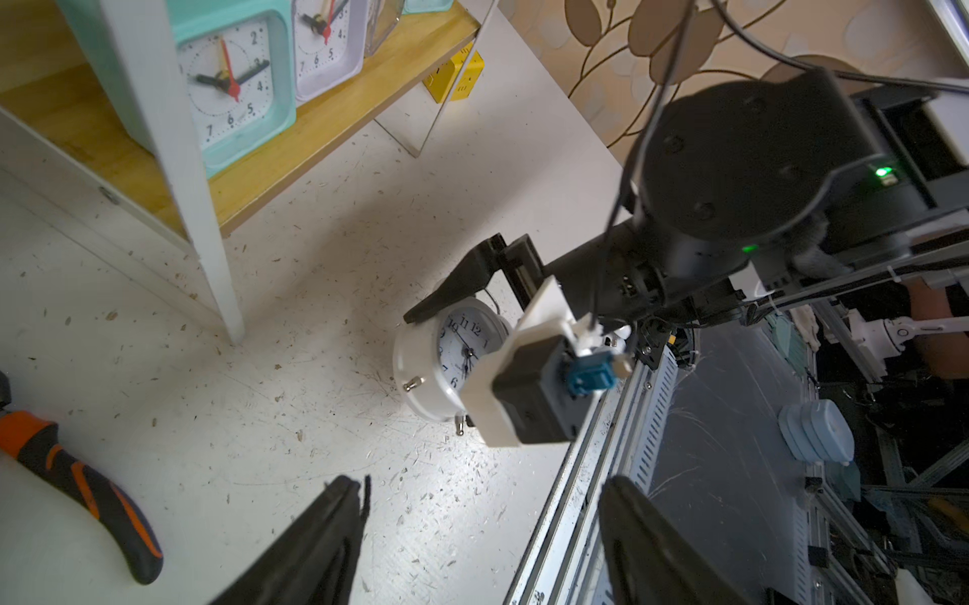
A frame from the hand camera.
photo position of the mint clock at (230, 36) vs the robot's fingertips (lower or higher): Higher
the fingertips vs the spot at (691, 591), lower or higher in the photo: Higher
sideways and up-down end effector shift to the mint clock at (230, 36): Left by 9.2 centimetres; up by 11.3 centimetres
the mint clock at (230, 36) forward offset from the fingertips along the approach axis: 8.9 centimetres
